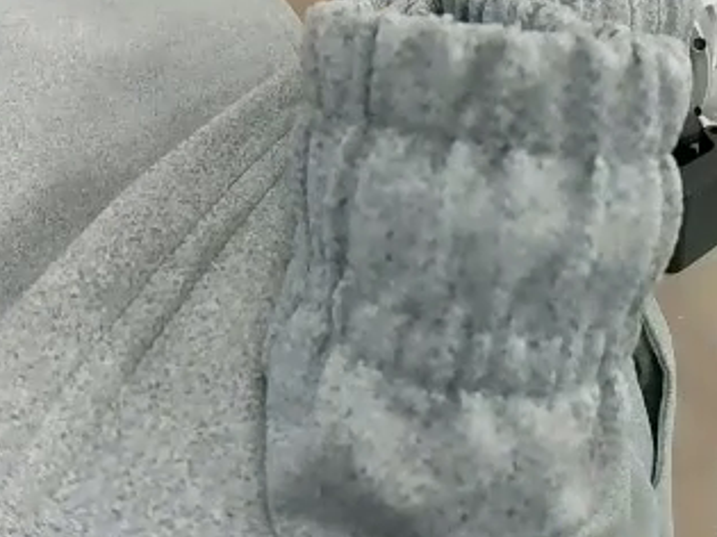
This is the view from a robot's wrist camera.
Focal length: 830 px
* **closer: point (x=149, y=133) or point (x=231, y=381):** point (x=231, y=381)
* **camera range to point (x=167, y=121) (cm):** 28.5
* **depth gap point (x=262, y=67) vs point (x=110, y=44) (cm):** 5.2
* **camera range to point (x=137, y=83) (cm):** 28.2
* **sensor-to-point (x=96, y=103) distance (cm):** 26.7
